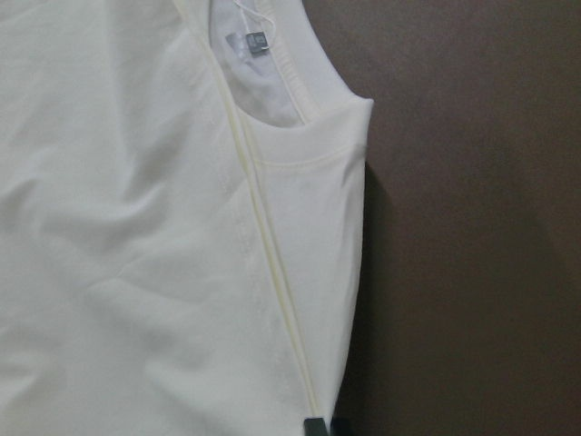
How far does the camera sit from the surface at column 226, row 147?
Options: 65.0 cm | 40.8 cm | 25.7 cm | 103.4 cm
25.7 cm
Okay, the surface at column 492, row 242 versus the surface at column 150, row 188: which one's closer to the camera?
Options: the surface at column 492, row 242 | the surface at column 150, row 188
the surface at column 492, row 242
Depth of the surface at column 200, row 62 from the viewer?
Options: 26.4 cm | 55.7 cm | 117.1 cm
26.4 cm
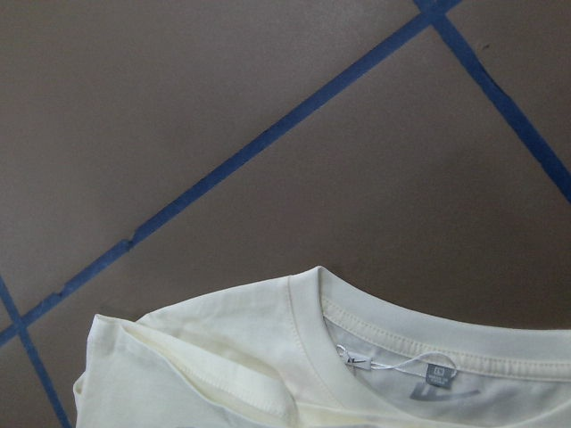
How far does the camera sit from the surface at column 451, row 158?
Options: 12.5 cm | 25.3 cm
25.3 cm
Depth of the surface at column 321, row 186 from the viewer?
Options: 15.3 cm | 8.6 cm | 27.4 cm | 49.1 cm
27.4 cm
